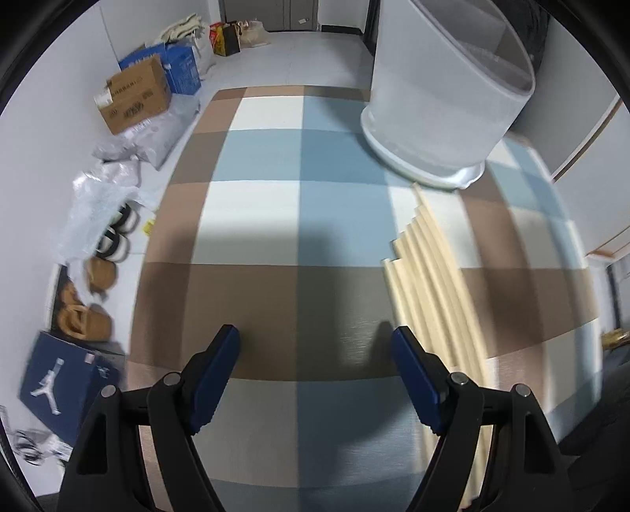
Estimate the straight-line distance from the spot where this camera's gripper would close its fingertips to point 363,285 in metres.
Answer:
0.037

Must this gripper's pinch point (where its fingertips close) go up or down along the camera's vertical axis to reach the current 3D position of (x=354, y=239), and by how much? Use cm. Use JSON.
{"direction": "up", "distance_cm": 5.2}

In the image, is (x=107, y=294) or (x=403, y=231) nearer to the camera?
(x=403, y=231)

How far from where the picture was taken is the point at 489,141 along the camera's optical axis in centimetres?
11.2

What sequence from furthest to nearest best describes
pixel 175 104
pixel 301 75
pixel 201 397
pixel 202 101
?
pixel 301 75 > pixel 202 101 > pixel 175 104 > pixel 201 397

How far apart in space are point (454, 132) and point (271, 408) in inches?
7.21

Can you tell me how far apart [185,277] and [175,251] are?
19mm

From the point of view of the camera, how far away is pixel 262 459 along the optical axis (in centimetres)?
9.3

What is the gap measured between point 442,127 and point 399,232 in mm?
73

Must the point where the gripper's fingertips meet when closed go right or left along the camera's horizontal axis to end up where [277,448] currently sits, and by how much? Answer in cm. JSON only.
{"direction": "left", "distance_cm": 1.8}

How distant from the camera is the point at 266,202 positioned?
14.7cm

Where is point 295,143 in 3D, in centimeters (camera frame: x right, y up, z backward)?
(-1.5, 9.7, -17.0)

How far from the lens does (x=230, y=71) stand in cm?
96.2

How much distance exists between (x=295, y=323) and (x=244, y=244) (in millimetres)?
54

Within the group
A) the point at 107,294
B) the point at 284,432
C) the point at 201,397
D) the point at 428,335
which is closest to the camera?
the point at 201,397

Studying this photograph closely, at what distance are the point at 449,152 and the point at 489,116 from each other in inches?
1.58

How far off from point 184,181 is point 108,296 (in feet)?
2.087

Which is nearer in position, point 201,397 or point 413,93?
point 201,397

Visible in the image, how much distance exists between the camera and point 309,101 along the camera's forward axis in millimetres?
196

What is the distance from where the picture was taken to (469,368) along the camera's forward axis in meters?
0.112

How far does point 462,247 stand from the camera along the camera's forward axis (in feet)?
0.471

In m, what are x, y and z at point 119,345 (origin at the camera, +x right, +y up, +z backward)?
(-0.524, -0.206, -0.474)

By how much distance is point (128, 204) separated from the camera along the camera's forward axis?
55.5 cm

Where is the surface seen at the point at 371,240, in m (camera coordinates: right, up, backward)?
(0.034, 0.017, -0.141)

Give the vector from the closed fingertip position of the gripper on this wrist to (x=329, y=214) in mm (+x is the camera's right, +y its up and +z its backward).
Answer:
(10, 68, -16)

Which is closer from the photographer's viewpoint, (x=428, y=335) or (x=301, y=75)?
(x=428, y=335)

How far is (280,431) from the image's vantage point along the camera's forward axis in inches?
3.92
